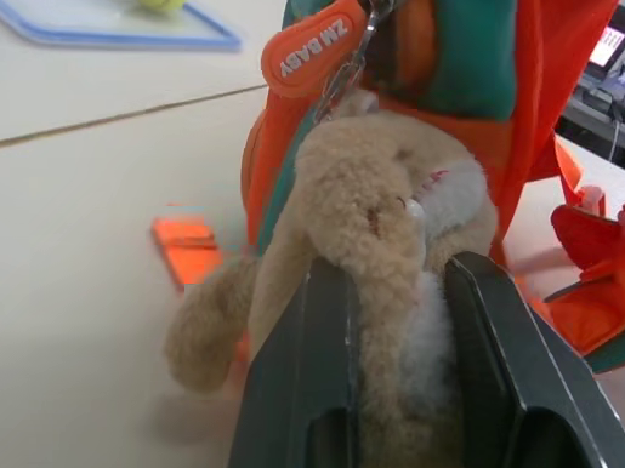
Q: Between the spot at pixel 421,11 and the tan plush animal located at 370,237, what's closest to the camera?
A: The tan plush animal located at 370,237, it seems.
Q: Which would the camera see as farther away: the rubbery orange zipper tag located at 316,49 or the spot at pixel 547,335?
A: The rubbery orange zipper tag located at 316,49 is the more distant one.
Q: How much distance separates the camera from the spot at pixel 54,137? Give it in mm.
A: Estimated at 233 mm.
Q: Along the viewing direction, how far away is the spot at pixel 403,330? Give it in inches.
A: It's roughly 3 in from the lens.
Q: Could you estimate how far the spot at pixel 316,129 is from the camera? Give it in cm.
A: About 10 cm from the camera.
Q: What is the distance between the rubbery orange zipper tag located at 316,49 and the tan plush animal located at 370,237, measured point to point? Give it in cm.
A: That's roughly 5 cm.
